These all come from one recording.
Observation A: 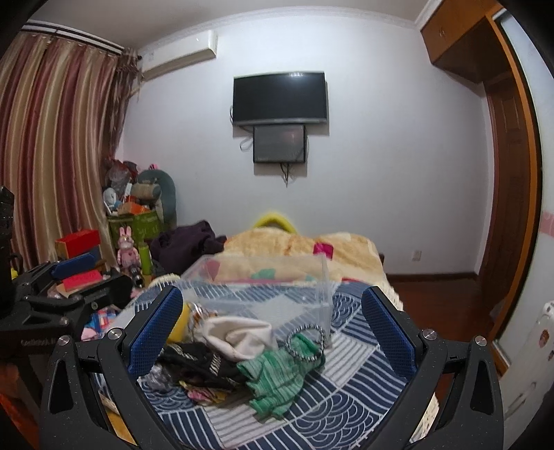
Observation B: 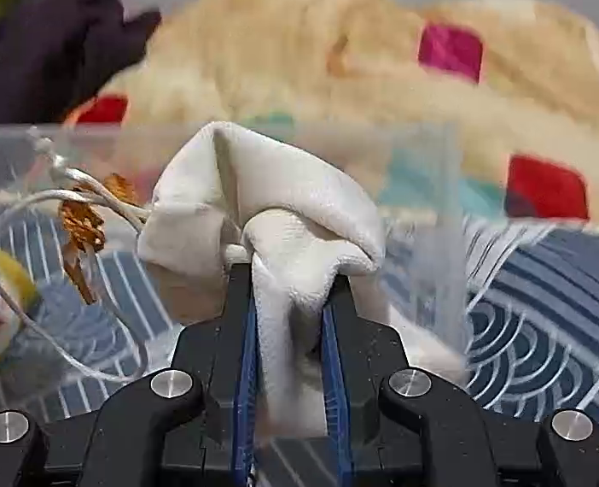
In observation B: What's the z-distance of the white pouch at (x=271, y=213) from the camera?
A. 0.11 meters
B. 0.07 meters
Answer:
A
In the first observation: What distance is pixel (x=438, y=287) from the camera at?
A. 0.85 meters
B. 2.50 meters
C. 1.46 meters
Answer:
C
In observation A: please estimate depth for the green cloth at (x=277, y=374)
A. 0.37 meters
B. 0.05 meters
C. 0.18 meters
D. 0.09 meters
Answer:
C
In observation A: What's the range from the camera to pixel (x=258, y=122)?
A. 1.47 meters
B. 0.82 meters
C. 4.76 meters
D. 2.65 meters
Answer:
A
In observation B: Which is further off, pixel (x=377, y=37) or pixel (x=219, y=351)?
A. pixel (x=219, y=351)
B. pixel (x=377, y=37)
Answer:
B
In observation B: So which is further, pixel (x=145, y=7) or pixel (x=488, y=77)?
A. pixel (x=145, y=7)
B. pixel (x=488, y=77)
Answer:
A
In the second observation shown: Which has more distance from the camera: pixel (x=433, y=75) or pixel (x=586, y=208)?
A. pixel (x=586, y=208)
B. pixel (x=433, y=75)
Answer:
B
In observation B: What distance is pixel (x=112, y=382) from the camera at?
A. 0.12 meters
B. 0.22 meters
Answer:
B
